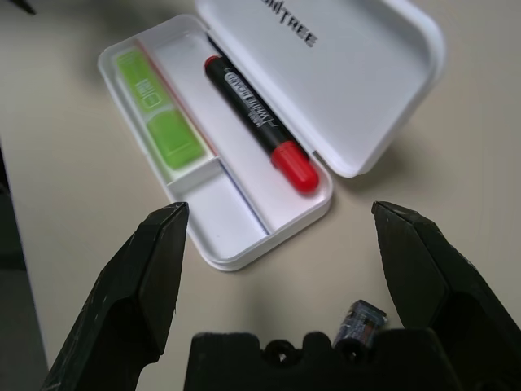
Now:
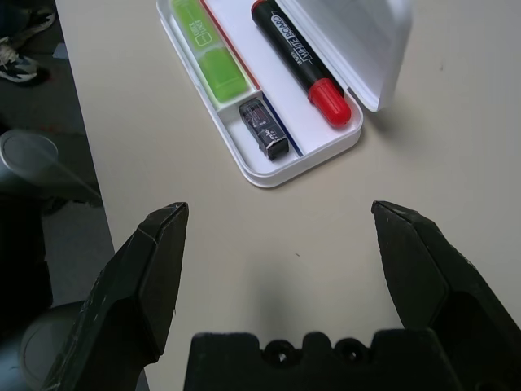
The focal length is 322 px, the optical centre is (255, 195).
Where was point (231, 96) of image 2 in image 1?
[185, 163]
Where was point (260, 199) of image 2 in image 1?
[224, 286]
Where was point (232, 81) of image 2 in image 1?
[185, 146]
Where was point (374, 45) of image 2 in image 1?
[338, 109]
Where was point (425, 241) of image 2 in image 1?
on the gripper
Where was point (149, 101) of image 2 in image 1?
[91, 172]
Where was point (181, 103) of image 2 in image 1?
[129, 173]
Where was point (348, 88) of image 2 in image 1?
[314, 151]
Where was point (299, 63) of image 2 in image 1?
[259, 125]
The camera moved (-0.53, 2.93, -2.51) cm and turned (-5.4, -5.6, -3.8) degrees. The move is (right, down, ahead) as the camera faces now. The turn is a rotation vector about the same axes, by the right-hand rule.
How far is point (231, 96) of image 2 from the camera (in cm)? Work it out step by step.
In image 1: (185, 163)
Lens distortion: small
With the camera's turn undone = (185, 163) rotated by (5.4, 5.6, 3.8) degrees = (220, 129)
Disparity in y = 129 - 96 = 33 px
Pixels from centre = 129 - 195 = -66 px
Depth = (focal length * move down - pixels from centre * move ahead) / disparity = (322 * 2.93 - (-66) * (-2.51)) / 33 = (943.46 - 165.66) / 33 = 777.8 / 33 = 23.6 cm
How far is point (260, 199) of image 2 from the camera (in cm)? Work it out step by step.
In image 1: (224, 286)
Lens distortion: small
With the camera's turn undone = (224, 286) rotated by (5.4, 5.6, 3.8) degrees = (251, 252)
Disparity in y = 252 - 199 = 53 px
Pixels from centre = 252 - 195 = 57 px
Depth = (focal length * move down - pixels from centre * move ahead) / disparity = (322 * 2.93 - 57 * (-2.51)) / 53 = (943.46 - (-143.07)) / 53 = 1086.53 / 53 = 20.5 cm
